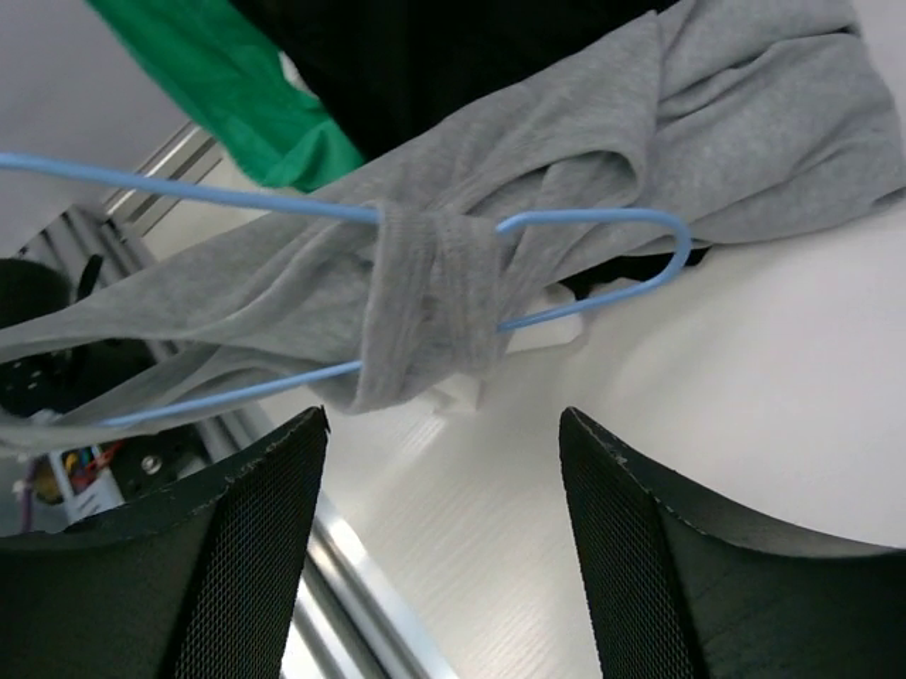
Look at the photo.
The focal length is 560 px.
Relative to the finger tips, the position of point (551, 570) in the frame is lower.
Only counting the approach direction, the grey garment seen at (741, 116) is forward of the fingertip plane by 173mm.
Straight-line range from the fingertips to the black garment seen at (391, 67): 204mm.
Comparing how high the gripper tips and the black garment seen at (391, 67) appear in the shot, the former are lower.
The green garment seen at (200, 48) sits 343mm from the gripper's fingertips.
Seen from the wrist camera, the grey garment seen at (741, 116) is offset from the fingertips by 143mm right.
